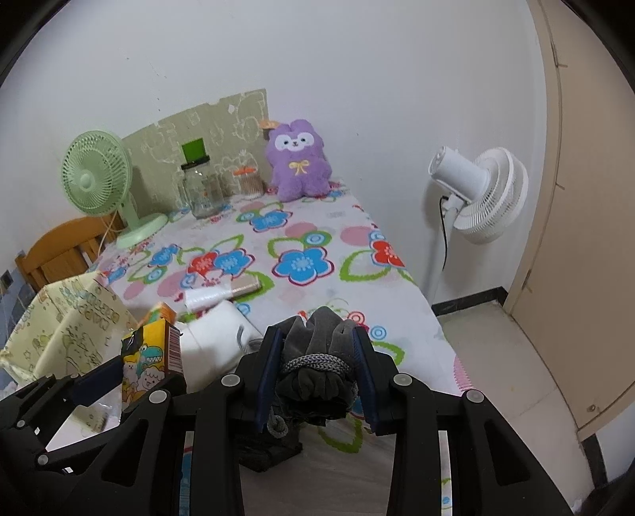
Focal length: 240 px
**Question:** What is the distance between the bunched dark grey drawstring pouch at [318, 357] and the spot at pixel [345, 236], measured point to point? (in centimetres) No need to be exact.
**Answer:** 29

**Question:** What is the distance between the white floor fan at [476, 195] and the spot at pixel [220, 200], measured point to point? (in centimetres) No need to be exact.
**Answer:** 64

**Question:** What is the distance between the spot at pixel [464, 256] and the spot at pixel [358, 335], measured point to point? (in centimetres) No need to be exact.
**Answer:** 98

**Question:** What is the distance between the spot at pixel [459, 117] and the spot at pixel [267, 143], measured point to point? (in centimetres) No need to be exact.
**Answer:** 59

**Question:** Less than 100 cm from the camera: is that where the white floor fan at [476, 195] is? Reply YES or NO.
**Answer:** YES

**Question:** Which object lies further away from the lens, the bunched dark grey drawstring pouch at [318, 357] or the spot at pixel [459, 117]?
**Answer:** spot at pixel [459, 117]

**Question:** Give me the depth of the spot at pixel [281, 221]. (in centimetres) No need to be exact.
**Answer:** 44

